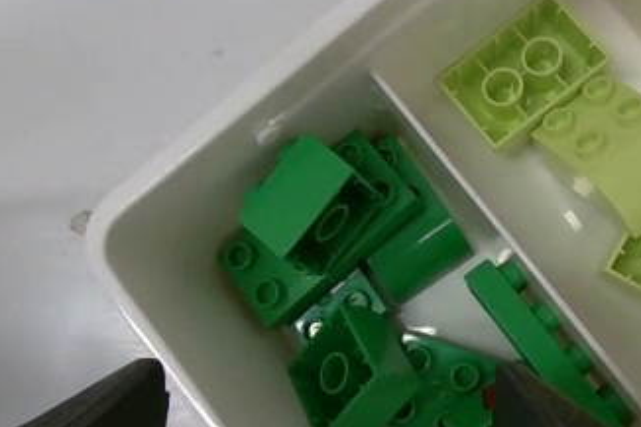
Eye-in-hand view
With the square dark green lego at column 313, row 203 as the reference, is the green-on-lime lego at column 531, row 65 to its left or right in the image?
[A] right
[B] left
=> [A] right
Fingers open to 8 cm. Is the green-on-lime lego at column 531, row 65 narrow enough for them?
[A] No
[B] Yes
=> [B] Yes
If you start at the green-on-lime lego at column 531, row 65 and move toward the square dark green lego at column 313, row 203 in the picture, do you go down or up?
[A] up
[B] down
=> [B] down
